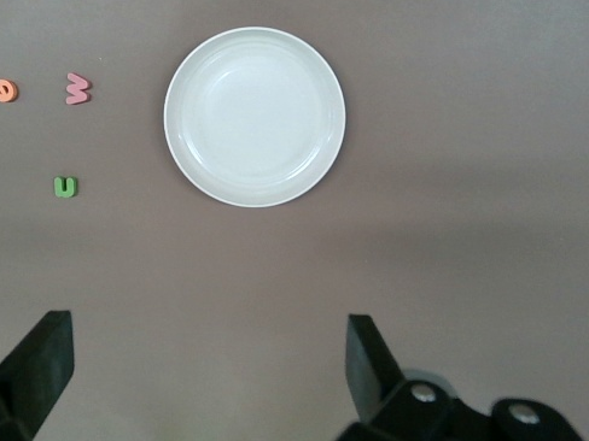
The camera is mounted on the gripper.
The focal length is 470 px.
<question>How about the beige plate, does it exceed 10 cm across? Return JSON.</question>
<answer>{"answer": true}</answer>
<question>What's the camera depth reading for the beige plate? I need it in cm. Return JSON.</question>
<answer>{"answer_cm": 52.9}</answer>
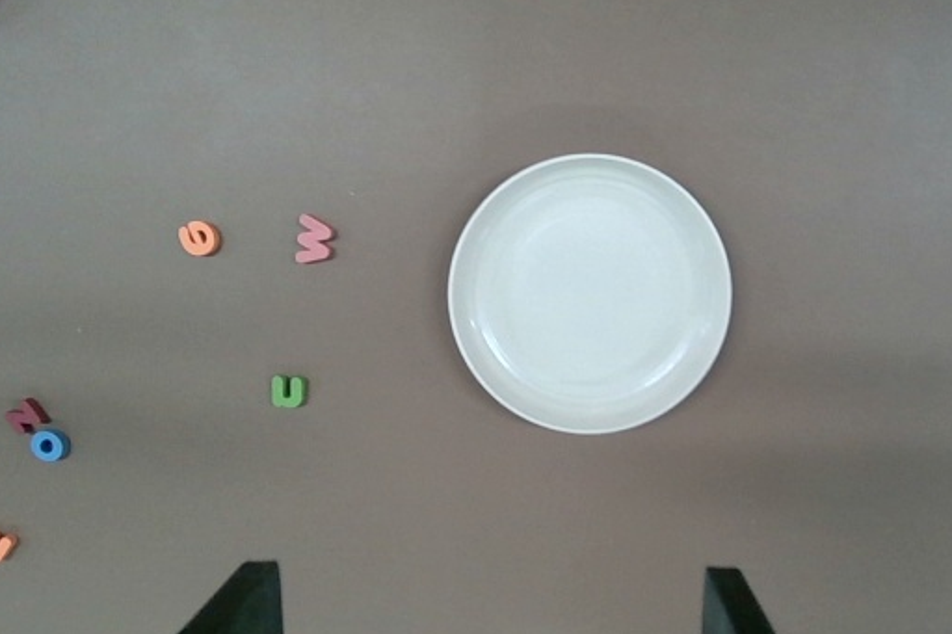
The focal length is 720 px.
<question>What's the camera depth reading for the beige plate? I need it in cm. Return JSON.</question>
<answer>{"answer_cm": 52.3}</answer>
